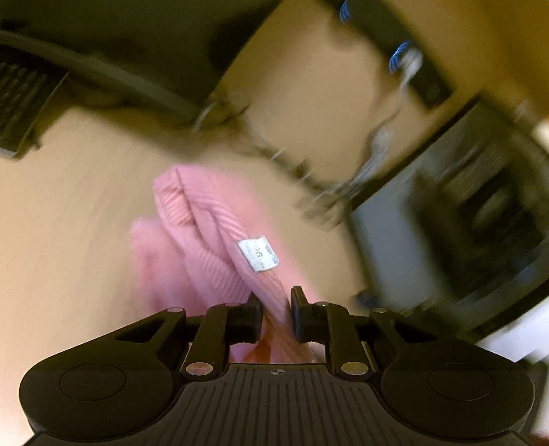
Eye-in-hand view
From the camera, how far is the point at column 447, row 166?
approximately 39.4 centimetres
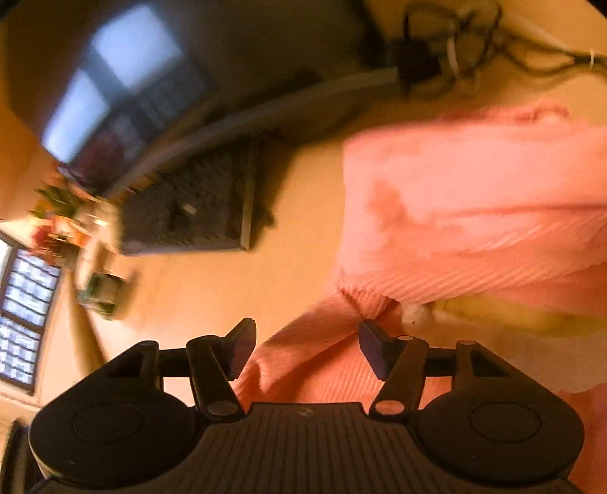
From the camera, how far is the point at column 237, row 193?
approximately 27.4 centimetres
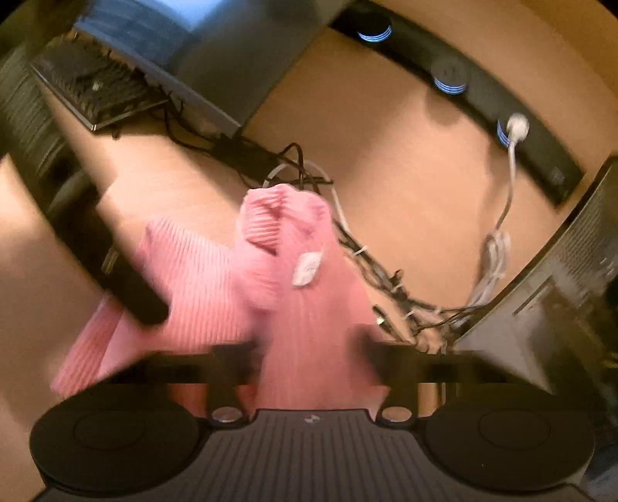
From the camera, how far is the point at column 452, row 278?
approximately 42.8 centimetres
